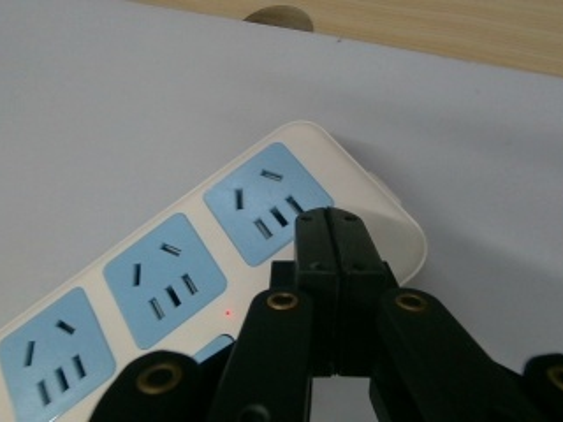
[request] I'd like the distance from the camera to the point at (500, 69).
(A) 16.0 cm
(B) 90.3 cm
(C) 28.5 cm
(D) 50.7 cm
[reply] A
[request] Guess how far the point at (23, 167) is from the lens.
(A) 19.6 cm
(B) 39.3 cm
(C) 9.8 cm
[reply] A
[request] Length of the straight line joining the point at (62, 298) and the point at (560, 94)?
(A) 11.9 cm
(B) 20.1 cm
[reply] B
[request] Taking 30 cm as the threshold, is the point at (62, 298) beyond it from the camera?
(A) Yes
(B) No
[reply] B
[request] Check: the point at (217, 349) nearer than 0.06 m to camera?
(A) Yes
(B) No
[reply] B
